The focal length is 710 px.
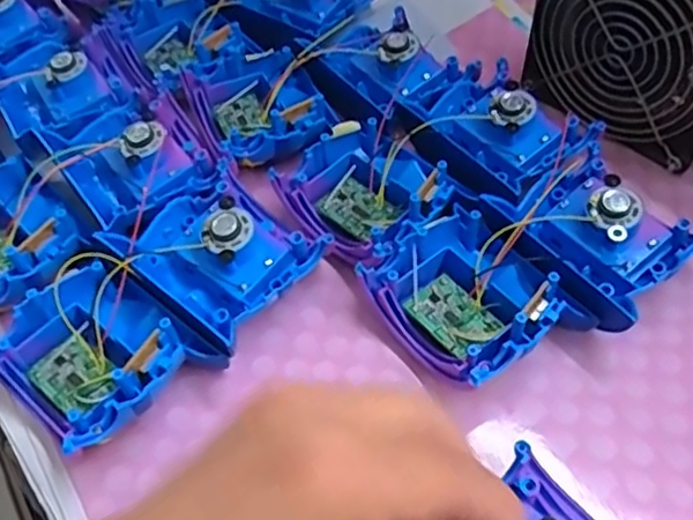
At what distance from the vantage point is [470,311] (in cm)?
34.8

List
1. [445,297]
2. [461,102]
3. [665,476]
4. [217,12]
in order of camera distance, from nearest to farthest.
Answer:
[665,476] → [445,297] → [461,102] → [217,12]

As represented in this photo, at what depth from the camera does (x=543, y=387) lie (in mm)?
343

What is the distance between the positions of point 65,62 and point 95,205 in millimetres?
108

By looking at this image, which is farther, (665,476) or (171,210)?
(171,210)

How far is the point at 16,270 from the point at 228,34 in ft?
0.659

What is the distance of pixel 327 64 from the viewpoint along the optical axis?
0.447 m

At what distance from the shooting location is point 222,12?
1.586ft

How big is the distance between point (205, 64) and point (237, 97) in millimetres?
29

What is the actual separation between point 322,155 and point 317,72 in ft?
0.254

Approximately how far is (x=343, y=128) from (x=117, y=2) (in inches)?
8.09

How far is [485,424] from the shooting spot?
332 mm

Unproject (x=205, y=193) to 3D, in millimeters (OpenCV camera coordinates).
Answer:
(-78, -37, 392)

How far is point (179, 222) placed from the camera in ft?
1.251

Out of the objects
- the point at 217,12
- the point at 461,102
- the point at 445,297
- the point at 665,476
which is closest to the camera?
the point at 665,476

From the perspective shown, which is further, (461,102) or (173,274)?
(461,102)

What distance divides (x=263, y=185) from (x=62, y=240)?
0.402 feet

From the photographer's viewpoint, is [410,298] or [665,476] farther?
[410,298]

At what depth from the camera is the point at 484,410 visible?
1.105 feet

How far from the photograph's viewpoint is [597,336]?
358 mm

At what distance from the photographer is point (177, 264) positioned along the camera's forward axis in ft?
1.227

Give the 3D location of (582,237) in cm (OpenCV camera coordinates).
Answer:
(12.0, -1.1, 36.1)

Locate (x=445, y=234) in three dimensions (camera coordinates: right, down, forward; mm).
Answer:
(51, -13, 368)
